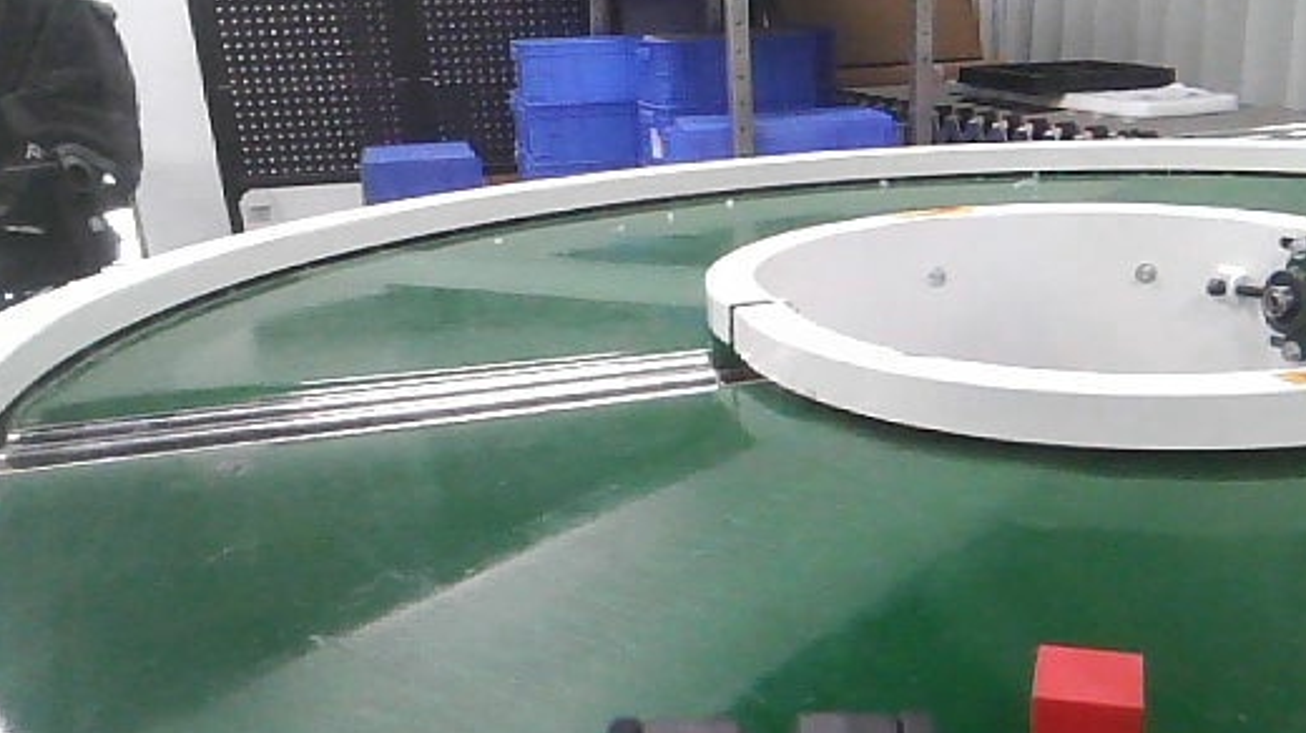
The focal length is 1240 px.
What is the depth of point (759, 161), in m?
1.712
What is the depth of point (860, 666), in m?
0.488
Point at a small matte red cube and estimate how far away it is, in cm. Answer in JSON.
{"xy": [1088, 691], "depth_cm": 40.1}
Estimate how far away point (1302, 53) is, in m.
2.797
